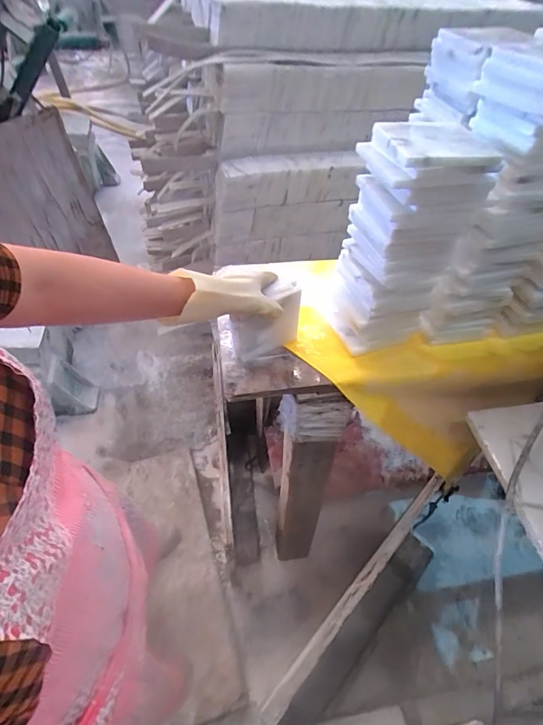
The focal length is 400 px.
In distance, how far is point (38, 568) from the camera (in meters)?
0.219

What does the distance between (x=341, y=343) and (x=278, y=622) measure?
0.813m

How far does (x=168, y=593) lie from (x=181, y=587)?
0.119 feet

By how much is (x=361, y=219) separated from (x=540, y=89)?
0.685 feet

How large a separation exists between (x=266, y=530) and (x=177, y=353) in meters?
0.789

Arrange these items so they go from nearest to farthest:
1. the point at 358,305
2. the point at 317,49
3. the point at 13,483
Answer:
the point at 13,483 → the point at 358,305 → the point at 317,49

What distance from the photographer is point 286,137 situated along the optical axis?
1.091 metres

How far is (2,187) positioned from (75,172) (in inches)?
9.85

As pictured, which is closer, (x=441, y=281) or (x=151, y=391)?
(x=441, y=281)

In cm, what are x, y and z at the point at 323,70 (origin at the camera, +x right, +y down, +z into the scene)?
(13.9, -77.6, 106.7)

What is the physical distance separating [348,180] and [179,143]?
0.477 meters

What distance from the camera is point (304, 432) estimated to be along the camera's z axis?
2.177 feet

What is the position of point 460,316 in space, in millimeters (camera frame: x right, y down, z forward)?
(288, -69, 611)

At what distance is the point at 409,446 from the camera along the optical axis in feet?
2.189

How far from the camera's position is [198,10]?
3.434 feet

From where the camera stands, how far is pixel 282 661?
0.975 m

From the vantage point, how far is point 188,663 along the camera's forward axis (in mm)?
992

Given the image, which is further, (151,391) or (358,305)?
(151,391)

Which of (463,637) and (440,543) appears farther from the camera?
(440,543)

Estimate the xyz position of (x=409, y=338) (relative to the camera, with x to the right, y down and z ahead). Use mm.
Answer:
(226, -40, 660)

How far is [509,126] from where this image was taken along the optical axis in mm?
445

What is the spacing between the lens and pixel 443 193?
16.67 inches

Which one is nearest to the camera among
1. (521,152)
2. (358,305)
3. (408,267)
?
(521,152)
